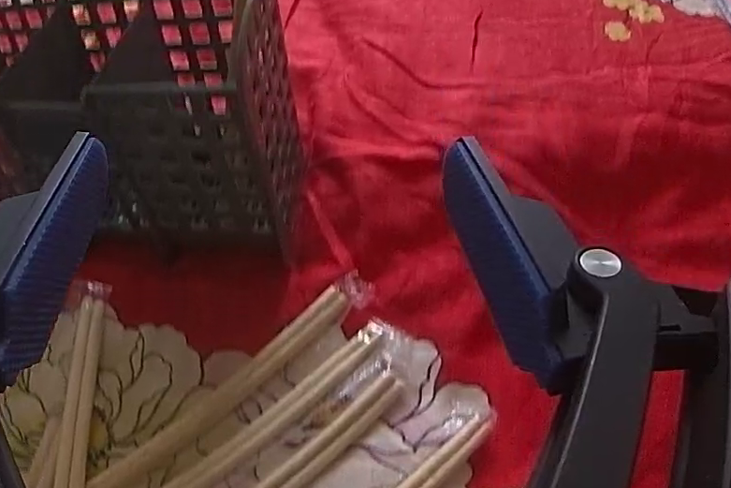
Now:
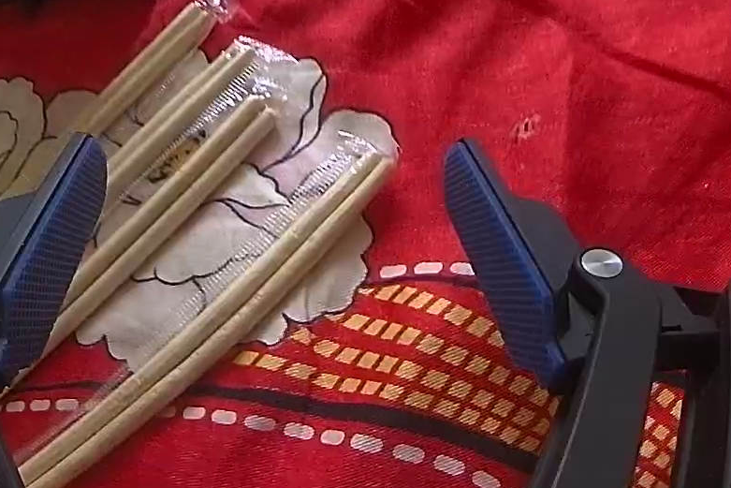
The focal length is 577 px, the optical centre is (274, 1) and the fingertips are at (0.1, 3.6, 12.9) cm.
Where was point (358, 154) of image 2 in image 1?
[467, 419]
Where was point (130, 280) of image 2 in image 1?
out of view
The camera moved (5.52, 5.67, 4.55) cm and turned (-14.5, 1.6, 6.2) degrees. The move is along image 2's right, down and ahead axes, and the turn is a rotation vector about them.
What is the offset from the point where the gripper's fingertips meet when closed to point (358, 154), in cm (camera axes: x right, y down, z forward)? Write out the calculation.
Same point in image 1: (467, 419)
Lens distortion: too large to triangulate
Estimated depth ≈ 14.5 cm
Right of the camera ≈ 2.2 cm
Down from the camera ≈ 4.0 cm
From the fingertips = (right, down, depth) − fingertips = (2.2, 4.0, 14.5) − (0.1, 3.6, 12.9) = (2.1, 0.4, 1.6) cm
Between the fingers? maybe
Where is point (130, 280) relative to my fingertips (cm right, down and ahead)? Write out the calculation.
Same point in image 1: out of view, so can't triangulate
Estimated depth ≈ 13.7 cm
Right of the camera ≈ -3.8 cm
Down from the camera ≈ 7.4 cm
From the fingertips = (right, down, depth) − fingertips = (-3.8, 7.4, 13.7) − (0.1, 3.6, 12.9) = (-3.9, 3.8, 0.8) cm
Between the fingers? no
